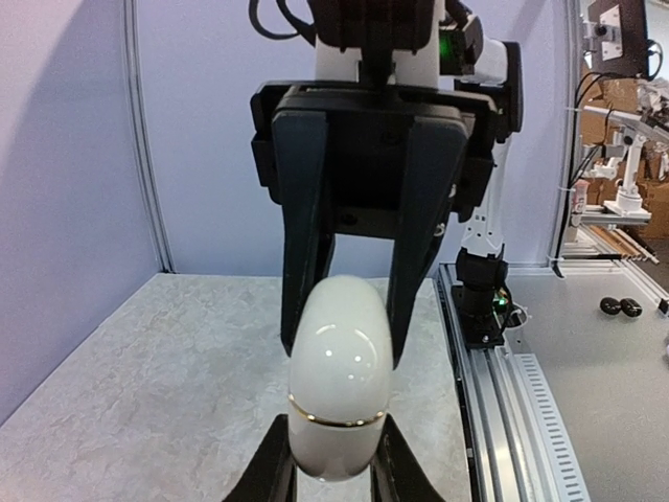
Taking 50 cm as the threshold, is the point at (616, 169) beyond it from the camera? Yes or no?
Yes.
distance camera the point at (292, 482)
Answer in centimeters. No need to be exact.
About 9 cm.
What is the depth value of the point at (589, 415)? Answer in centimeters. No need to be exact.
About 37 cm.
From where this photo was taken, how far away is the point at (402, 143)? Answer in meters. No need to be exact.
About 0.12 m.
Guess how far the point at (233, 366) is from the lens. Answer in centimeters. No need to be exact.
About 54 cm.
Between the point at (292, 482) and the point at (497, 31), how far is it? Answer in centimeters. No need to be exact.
About 81 cm.
